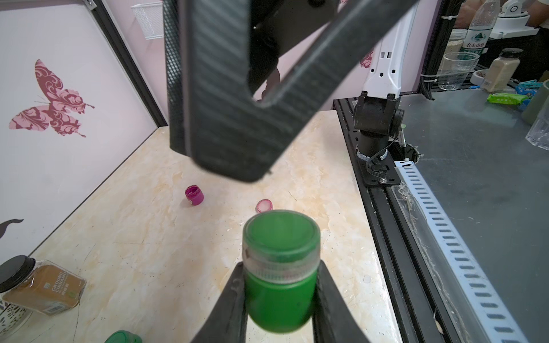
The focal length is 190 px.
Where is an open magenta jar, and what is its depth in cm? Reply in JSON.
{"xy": [194, 195], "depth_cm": 43.4}
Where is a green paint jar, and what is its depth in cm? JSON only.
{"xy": [280, 299], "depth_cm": 7.1}
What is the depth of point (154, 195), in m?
0.490
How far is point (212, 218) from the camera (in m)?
0.410
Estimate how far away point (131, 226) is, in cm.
42.8
